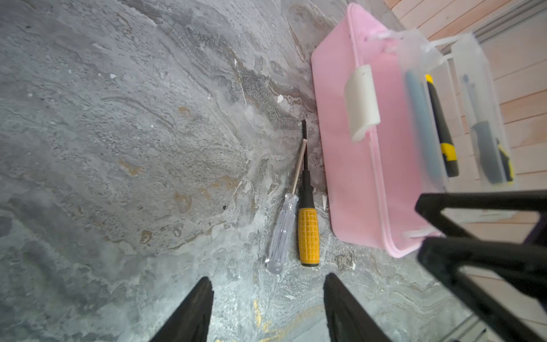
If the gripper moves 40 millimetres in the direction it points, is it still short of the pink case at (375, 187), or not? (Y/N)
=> Y
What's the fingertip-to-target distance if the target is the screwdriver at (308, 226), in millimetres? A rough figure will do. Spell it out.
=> one hundred seventeen millimetres
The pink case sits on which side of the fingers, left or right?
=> right
